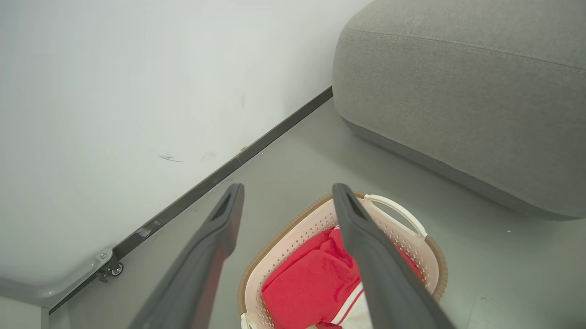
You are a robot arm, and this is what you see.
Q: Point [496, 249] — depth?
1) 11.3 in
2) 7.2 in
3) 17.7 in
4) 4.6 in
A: 3) 17.7 in
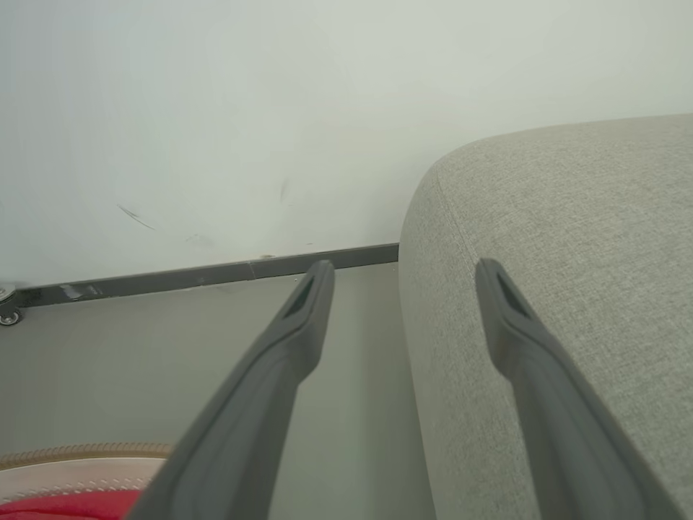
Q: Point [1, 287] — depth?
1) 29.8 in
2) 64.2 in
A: 1) 29.8 in
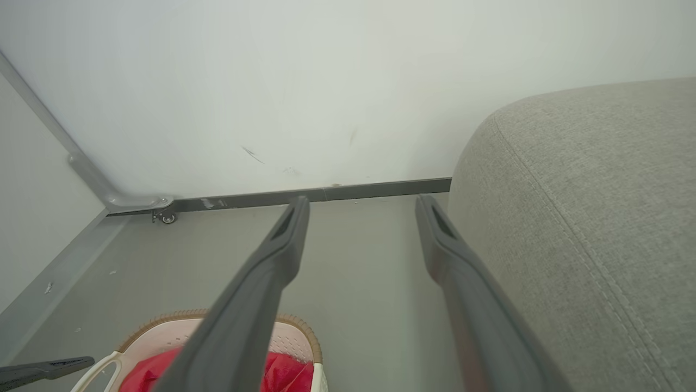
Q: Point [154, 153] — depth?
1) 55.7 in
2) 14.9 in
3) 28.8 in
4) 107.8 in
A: 3) 28.8 in
